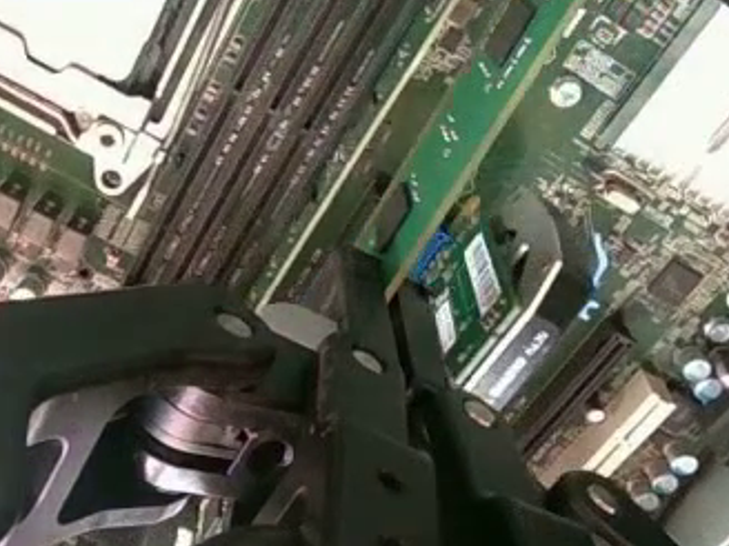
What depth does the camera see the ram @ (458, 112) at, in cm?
It's about 17 centimetres away.

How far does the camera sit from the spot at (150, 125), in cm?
Somewhere near 24 centimetres.

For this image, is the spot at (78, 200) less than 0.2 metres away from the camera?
no

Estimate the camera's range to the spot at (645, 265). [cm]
The depth is 26 centimetres.

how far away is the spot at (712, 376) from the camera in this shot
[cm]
About 27 centimetres from the camera.

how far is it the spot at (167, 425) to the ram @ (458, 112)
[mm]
I get 92 millimetres.

